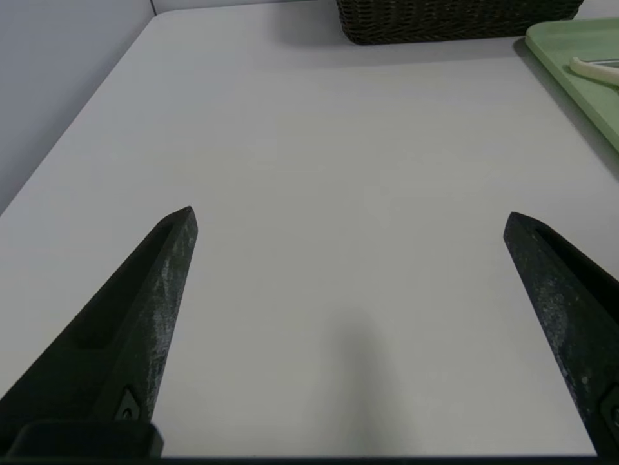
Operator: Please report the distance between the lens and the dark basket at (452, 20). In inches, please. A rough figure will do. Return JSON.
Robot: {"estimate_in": 16}
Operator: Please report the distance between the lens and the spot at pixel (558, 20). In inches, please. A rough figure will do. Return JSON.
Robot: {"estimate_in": 16}
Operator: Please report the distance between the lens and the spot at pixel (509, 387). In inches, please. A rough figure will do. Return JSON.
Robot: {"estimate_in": 7}
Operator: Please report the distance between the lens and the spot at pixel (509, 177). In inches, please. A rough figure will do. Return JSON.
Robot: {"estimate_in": 11}
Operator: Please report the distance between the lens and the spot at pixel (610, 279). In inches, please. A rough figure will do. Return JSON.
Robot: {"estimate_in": 3}
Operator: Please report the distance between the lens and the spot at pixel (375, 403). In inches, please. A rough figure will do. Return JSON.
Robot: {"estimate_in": 7}
